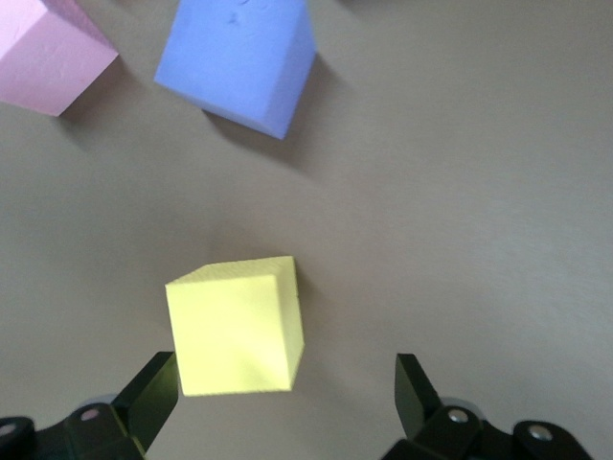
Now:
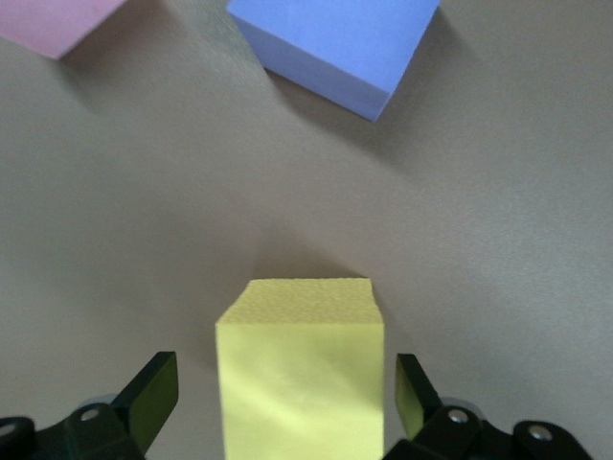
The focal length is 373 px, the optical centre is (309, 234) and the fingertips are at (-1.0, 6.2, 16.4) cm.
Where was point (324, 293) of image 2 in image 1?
[250, 265]
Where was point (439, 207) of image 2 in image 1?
[337, 198]
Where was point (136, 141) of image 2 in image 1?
[116, 169]
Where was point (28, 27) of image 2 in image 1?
[36, 98]
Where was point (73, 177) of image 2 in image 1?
[73, 199]
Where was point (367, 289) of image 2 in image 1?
[284, 261]
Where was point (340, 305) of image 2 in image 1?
[255, 269]
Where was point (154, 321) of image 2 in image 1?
[138, 303]
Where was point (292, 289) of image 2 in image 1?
[230, 266]
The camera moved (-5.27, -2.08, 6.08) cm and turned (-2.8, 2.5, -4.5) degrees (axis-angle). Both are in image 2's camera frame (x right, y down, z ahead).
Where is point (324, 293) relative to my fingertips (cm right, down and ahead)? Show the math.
Match in image 1: (250, 265)
Lens distortion: small
Without the rotation = (250, 265) rotated by (2.8, -2.5, 4.5) degrees = (232, 242)
Parallax in x = 232 - 324 = -92 px
Pixels from centre = 232 - 309 = -77 px
Depth = (focal length × move right - pixels from centre × move ahead) / parallax = (373 × (-5.27) - (-77) × 6.08) / (-92) = (-1965.71 - (-468.16)) / (-92) = -1497.55 / (-92) = 16.3 cm
Right of the camera = (x - centre x) × depth / focal length = (324 - 309) × 16.3 / 373 = 0.7 cm
Down from the camera = (y - centre y) × depth / focal length = (293 - 234) × 16.3 / 373 = 2.6 cm
Offset = (right, down, depth) - fingertips = (0.7, 2.6, 16.3) - (-1.0, 6.2, 16.4) = (1.7, -3.6, -0.1) cm
Between the fingers? no
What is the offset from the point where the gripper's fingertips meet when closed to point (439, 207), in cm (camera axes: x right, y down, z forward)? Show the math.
Match in image 1: (337, 198)
Lens distortion: small
Without the rotation = (337, 198) rotated by (2.8, -2.5, 4.5) degrees = (324, 181)
Parallax in x = 324 - 439 = -115 px
Pixels from centre = 324 - 309 = 15 px
Depth = (focal length × move right - pixels from centre × move ahead) / parallax = (373 × (-5.27) - 15 × 6.08) / (-115) = (-1965.71 - 91.2) / (-115) = -2056.91 / (-115) = 17.9 cm
Right of the camera = (x - centre x) × depth / focal length = (439 - 309) × 17.9 / 373 = 6.2 cm
Down from the camera = (y - centre y) × depth / focal length = (207 - 234) × 17.9 / 373 = -1.3 cm
Offset = (right, down, depth) - fingertips = (6.2, -1.3, 17.9) - (-1.0, 6.2, 16.4) = (7.2, -7.5, 1.5) cm
Between the fingers? no
